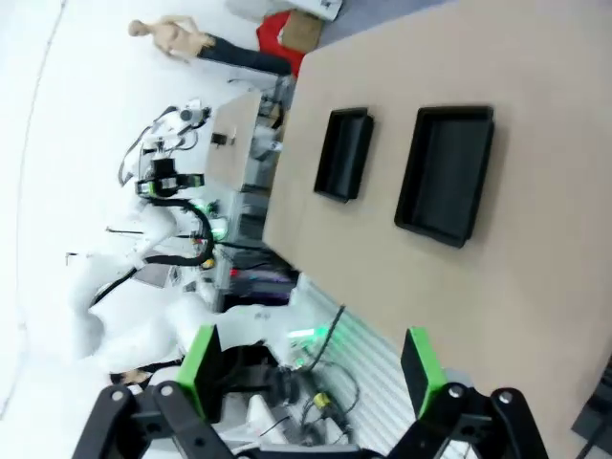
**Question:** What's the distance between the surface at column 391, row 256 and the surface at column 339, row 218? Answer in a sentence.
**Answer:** In the real scene, the surface at column 391, row 256 and the surface at column 339, row 218 are separated by 17.8cm, point to point.

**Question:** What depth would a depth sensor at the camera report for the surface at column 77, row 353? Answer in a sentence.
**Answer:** The scene depth at the surface at column 77, row 353 is 68.7cm.

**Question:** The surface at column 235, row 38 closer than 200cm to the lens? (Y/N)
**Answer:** N

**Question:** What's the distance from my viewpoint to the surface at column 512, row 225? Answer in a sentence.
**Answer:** The estimated depth of the surface at column 512, row 225 from the camera is 36.3cm.

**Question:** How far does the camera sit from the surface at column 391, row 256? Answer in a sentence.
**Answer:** The camera is separated from the surface at column 391, row 256 by 54.9cm.

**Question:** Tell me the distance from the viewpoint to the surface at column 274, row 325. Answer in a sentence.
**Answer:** The estimated depth of the surface at column 274, row 325 from the camera is 92.2cm.

